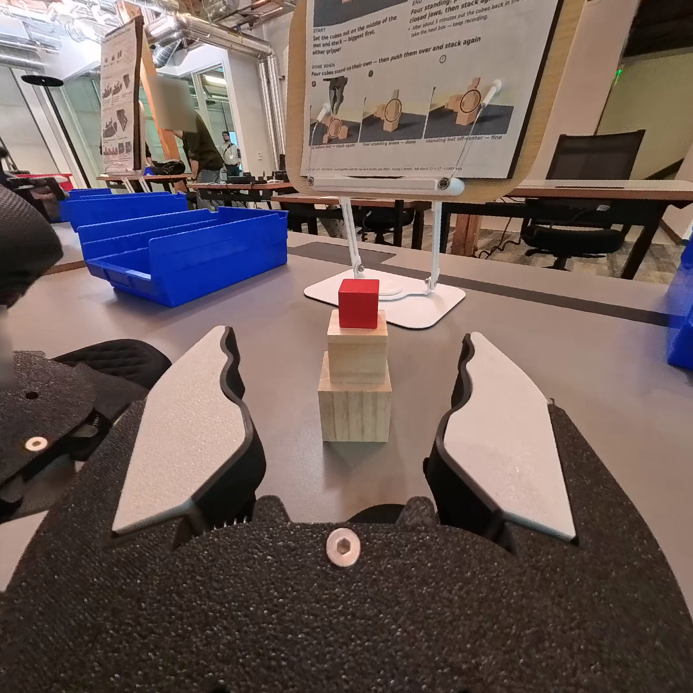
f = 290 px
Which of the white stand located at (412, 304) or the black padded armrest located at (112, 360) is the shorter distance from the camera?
The black padded armrest is closer to the camera.
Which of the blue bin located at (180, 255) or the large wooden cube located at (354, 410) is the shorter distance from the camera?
The large wooden cube is closer to the camera.
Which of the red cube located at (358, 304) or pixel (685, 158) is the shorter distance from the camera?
The red cube located at (358, 304) is closer to the camera.
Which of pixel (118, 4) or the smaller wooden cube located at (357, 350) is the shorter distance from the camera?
The smaller wooden cube located at (357, 350) is closer to the camera.
